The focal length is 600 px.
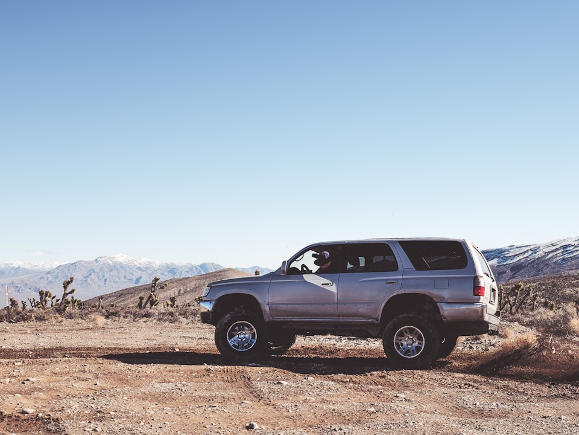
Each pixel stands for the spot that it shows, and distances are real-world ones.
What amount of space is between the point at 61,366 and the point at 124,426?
3.82 m

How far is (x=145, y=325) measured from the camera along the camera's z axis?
855 inches

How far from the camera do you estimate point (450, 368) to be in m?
10.3

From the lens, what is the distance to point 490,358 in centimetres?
1129

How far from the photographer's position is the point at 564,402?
25.5 feet

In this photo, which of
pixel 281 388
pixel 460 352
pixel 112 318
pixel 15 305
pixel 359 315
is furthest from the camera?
pixel 15 305

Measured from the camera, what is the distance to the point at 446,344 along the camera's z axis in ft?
37.3

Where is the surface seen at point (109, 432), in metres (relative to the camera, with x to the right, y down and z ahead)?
(-1.74, 2.08, 5.85)

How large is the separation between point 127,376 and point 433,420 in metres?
4.45

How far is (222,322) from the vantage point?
1119 centimetres

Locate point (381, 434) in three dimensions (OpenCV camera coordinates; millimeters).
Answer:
(916, 2161, 6004)

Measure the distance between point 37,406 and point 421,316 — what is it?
19.9 feet

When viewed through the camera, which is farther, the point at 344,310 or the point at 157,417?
the point at 344,310

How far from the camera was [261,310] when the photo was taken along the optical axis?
36.8 feet

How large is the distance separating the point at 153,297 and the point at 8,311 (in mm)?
15184

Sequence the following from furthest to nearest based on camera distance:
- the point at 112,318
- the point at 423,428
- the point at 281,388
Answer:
1. the point at 112,318
2. the point at 281,388
3. the point at 423,428

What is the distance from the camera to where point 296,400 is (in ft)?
24.7

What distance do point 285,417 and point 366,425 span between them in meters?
0.91

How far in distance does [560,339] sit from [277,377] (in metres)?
7.56

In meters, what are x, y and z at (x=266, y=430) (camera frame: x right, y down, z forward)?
(-0.23, 2.14, 6.08)

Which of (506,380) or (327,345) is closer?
(506,380)

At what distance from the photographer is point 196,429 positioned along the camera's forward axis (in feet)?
19.9

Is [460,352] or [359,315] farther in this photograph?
[460,352]
